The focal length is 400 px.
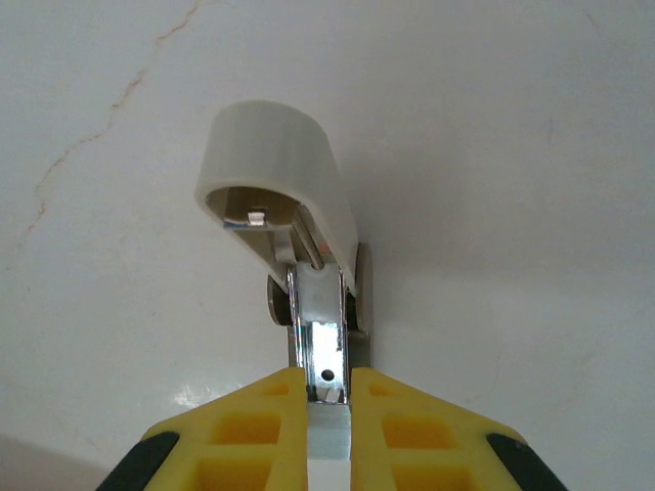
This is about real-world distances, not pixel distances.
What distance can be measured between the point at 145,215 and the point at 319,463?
111 millimetres

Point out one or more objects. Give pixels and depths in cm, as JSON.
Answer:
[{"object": "white stapler", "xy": [275, 153], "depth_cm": 6.1}]

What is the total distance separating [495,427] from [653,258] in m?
0.086

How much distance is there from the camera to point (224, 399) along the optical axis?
7.5cm

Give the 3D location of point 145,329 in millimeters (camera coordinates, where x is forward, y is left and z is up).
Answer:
(153, 69, -32)

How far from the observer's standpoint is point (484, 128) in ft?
0.388

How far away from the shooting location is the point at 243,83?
13.1 cm

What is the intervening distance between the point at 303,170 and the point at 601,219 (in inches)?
3.89

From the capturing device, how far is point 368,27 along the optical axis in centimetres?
12.1

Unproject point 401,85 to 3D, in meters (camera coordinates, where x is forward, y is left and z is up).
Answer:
(0.121, -0.023, 0.049)

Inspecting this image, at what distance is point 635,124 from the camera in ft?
0.361

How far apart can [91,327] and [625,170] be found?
19.1 cm

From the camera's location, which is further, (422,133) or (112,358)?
(112,358)

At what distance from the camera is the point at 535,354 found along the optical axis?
0.408ft

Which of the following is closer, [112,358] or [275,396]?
[275,396]

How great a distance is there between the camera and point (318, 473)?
0.480ft

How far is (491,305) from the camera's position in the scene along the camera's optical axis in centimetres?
12.5

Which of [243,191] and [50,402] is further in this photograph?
[50,402]
